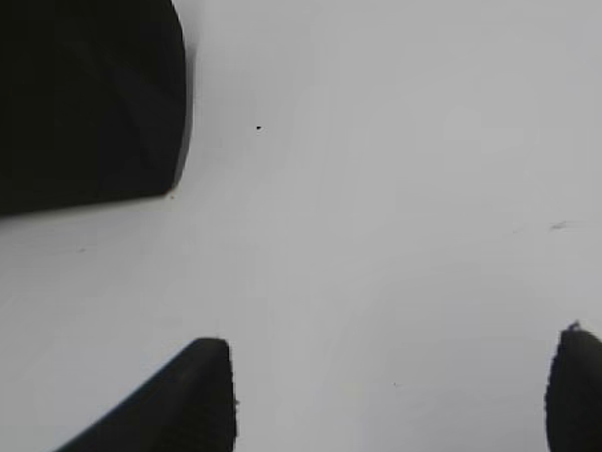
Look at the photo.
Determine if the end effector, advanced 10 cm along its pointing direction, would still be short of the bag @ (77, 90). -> yep
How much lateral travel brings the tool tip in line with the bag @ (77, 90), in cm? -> left: 16.7 cm
